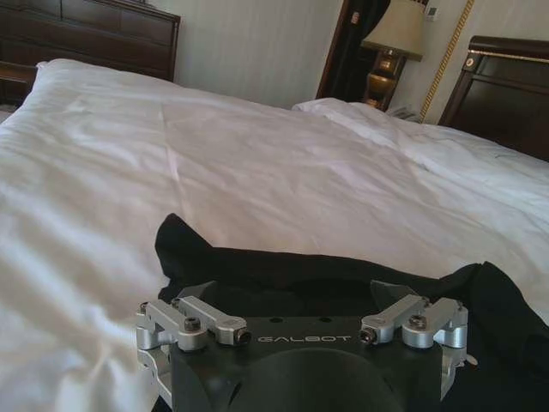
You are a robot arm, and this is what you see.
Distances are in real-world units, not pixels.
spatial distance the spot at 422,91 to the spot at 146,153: 2.290 m
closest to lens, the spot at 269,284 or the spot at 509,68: The spot at 269,284
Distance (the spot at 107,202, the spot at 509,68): 2.168 m
